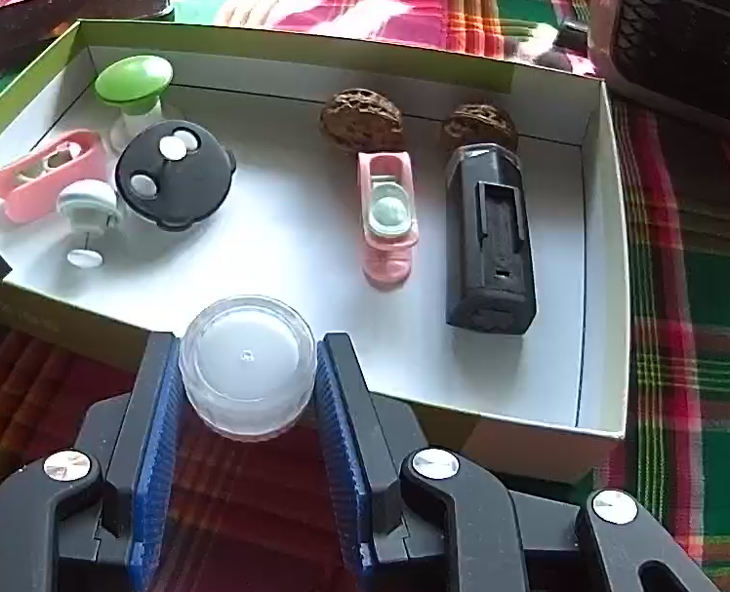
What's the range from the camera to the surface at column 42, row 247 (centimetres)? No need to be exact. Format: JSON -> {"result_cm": 20}
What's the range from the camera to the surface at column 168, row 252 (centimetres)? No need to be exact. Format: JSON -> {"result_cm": 21}
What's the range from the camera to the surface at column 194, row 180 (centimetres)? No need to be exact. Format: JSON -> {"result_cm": 21}
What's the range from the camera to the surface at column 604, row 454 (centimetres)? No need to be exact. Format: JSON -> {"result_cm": 14}
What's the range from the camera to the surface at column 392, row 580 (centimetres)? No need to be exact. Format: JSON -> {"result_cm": 8}
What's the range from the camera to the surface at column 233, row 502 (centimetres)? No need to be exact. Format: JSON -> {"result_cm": 16}
